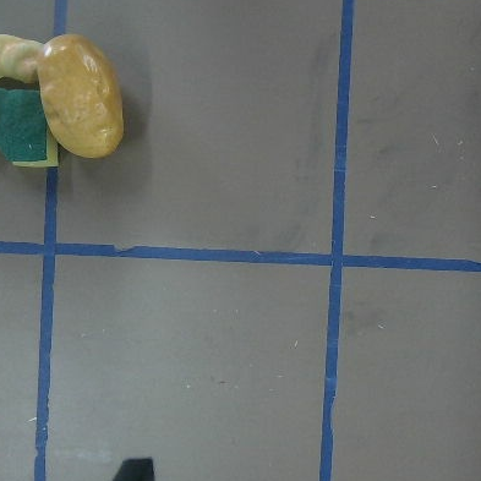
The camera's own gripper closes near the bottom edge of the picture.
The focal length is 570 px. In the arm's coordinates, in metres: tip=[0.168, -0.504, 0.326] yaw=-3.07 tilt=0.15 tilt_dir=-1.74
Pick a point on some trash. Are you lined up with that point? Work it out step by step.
Trash: at (33, 103)
Spot straight below the gripper: (286, 347)
Error right in the picture ≈ -0.197 m
Error up in the picture ≈ 0.203 m
Picture right, in the arm's axes = (cos(yaw), sin(yaw)) = (cos(-3.07), sin(-3.07)) = (-0.997, -0.072)
Picture up, in the arm's axes = (-sin(yaw), cos(yaw)) = (0.072, -0.997)
Move = error right · picture right + error up · picture up = -0.197 · (-0.997, -0.072) + 0.203 · (0.072, -0.997) = (0.211, -0.188) m
Goal = tip + move = (0.168, -0.504) + (0.211, -0.188) = (0.379, -0.692) m
Distance to move = √(0.211² + (-0.188)²) = 0.283 m
Lined up (within 0.02 m)? 0.283 ≥ 0.02, so no
